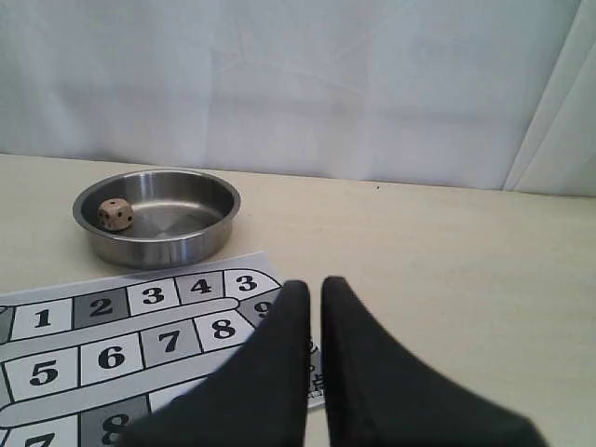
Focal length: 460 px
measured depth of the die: 52.7 centimetres.
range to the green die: Not visible.
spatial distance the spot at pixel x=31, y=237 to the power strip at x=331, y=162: Power strip not visible.
